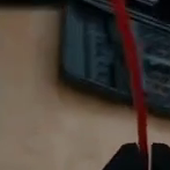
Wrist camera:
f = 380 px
how about the spot at 38,130, is it farther than 90 cm from the camera -> No
Distance between the spot at 54,108 and the spot at 111,57 please
Use centimeters. -> 12 cm
From the camera's point of view, which is nearer: the spot at 83,45 or the spot at 54,108? -> The spot at 54,108
